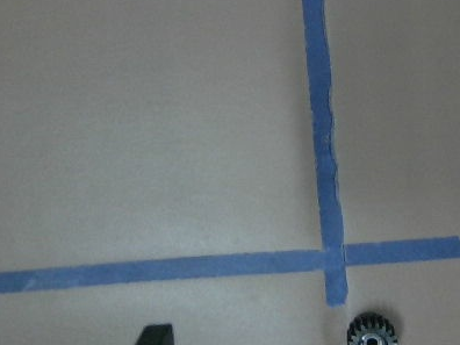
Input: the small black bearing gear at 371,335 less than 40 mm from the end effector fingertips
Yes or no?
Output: no
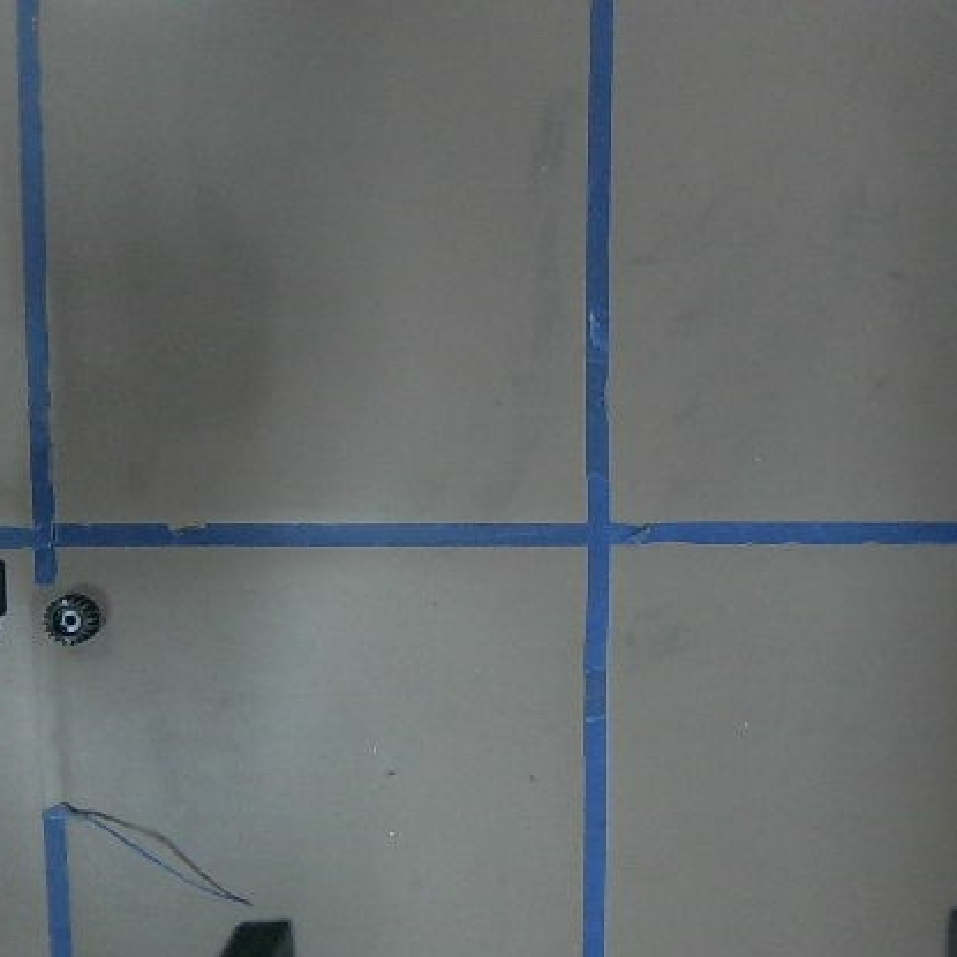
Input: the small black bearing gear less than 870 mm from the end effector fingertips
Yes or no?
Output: yes
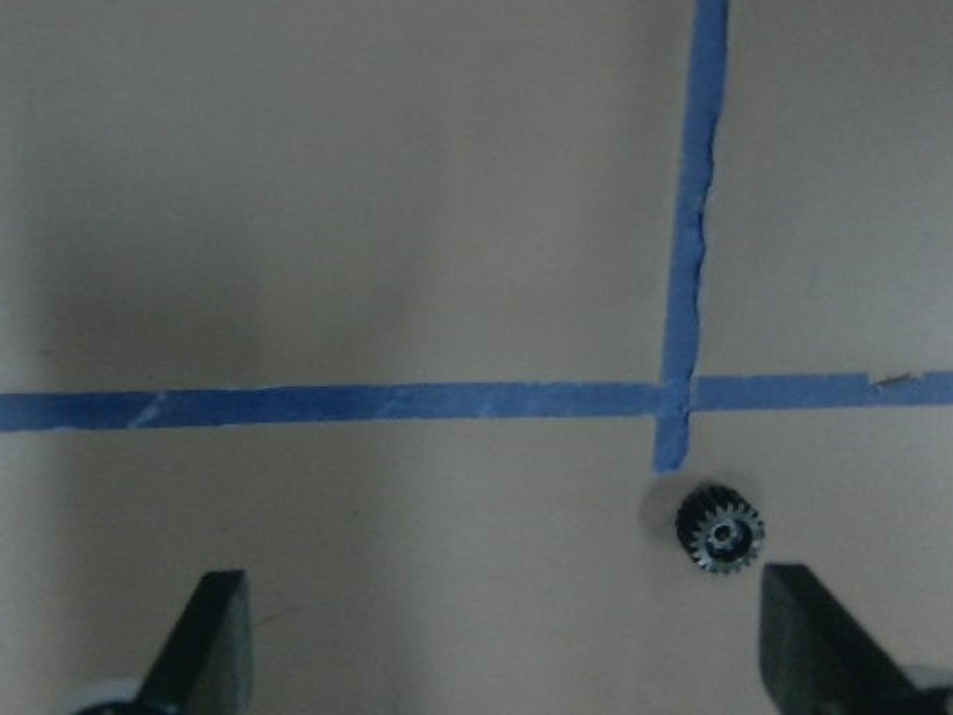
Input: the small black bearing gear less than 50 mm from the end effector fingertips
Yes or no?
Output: no
